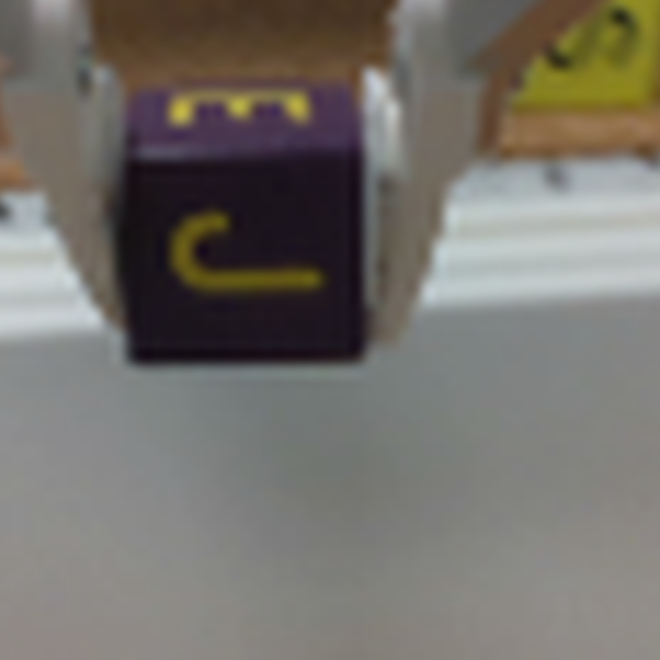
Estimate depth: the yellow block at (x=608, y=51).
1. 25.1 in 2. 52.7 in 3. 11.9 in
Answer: 3.
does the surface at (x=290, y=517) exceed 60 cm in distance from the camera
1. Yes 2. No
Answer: 2.
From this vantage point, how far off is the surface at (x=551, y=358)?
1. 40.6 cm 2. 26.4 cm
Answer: 2.
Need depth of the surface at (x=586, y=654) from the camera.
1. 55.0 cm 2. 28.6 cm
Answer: 2.
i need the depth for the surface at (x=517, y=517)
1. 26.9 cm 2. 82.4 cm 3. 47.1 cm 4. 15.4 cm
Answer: 1.
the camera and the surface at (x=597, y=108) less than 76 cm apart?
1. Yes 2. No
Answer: 1.
